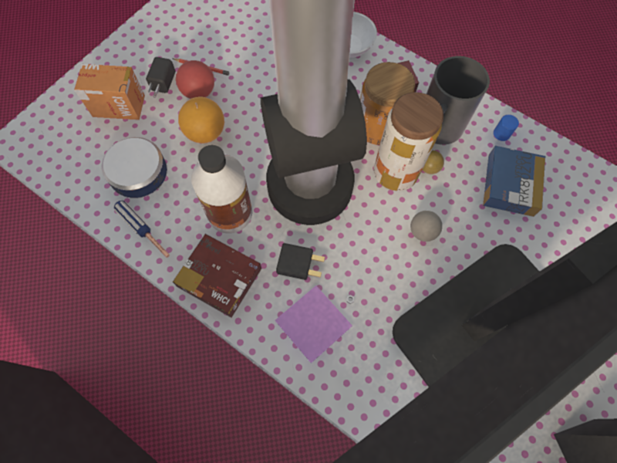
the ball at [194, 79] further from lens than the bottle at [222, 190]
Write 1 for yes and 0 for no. 1
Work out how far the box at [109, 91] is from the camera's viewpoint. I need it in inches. About 26.9in
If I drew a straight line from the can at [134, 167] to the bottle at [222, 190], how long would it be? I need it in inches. About 7.1in
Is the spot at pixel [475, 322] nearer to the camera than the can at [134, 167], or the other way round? The spot at pixel [475, 322]
